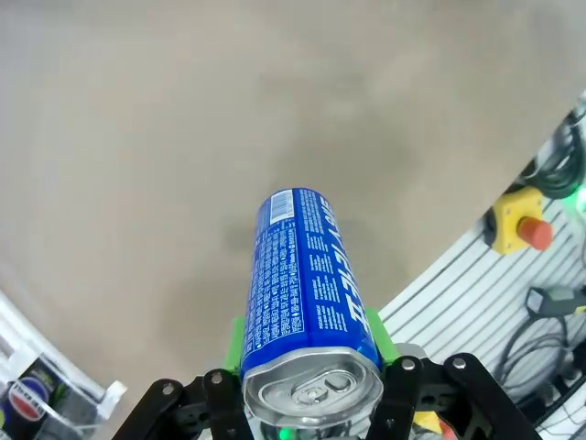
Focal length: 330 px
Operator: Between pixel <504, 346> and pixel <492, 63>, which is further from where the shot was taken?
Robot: pixel <504, 346>
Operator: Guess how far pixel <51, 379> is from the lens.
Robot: 0.280 metres
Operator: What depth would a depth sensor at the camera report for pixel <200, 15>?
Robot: 0.221 metres
